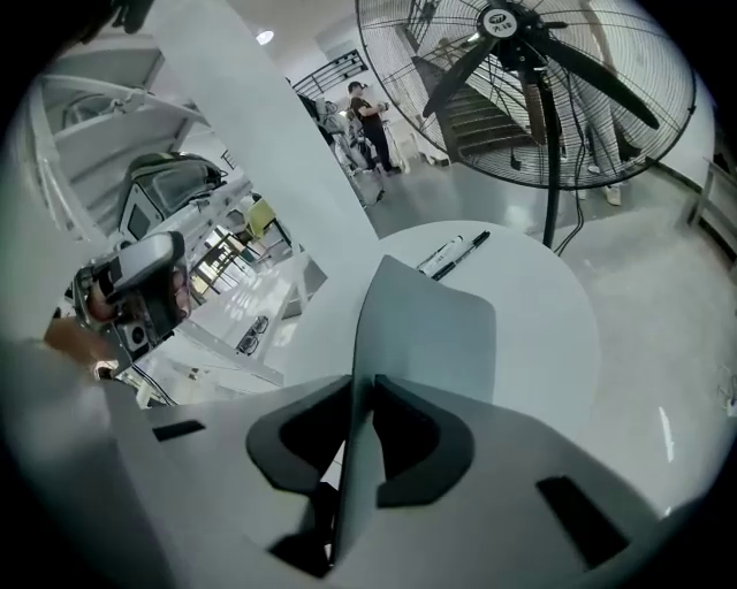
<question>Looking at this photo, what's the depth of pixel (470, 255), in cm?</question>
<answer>26.9 cm</answer>
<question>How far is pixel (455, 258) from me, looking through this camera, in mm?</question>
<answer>273 mm</answer>
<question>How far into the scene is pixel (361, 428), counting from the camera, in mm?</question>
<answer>93 mm</answer>
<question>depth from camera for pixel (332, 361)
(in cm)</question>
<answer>25.7 cm</answer>
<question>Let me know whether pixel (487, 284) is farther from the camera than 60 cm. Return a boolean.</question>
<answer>False</answer>
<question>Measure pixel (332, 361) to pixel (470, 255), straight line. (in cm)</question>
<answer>28.7 cm</answer>
